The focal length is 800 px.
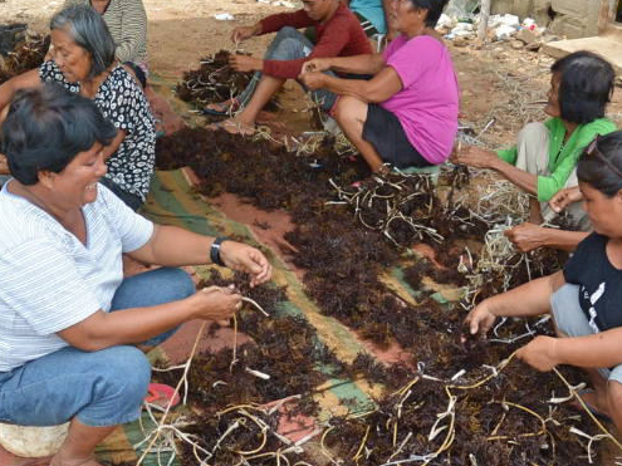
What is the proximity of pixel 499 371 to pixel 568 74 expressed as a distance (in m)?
1.48

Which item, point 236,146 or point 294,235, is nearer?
point 294,235

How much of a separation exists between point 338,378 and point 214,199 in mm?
1721

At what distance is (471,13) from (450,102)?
497 centimetres

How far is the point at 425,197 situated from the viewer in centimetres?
428

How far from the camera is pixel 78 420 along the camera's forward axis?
2.44 meters

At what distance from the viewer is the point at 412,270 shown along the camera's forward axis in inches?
153

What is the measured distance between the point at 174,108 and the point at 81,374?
3.72 metres

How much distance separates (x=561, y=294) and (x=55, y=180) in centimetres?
183

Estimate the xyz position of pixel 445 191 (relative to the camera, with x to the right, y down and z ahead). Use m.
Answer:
(0.81, -0.25, 4.96)

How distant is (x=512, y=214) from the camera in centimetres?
445

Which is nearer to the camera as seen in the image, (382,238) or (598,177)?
(598,177)

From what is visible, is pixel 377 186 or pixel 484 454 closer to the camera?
pixel 484 454

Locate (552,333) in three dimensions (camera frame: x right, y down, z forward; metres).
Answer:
(0.96, 0.41, 3.30)

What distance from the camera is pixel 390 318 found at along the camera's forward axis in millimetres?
3479

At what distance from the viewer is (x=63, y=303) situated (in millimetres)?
2209

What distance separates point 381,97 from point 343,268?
3.89ft

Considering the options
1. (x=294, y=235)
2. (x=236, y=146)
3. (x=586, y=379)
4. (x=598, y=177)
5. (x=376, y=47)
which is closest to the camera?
(x=598, y=177)

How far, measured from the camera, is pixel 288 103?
21.0 ft

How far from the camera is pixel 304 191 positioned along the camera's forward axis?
453 centimetres

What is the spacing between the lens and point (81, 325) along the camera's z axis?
2247 millimetres

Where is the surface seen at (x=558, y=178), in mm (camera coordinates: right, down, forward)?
(1129, -245, 3796)

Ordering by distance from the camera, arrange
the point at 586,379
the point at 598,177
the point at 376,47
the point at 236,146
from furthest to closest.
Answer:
1. the point at 376,47
2. the point at 236,146
3. the point at 586,379
4. the point at 598,177
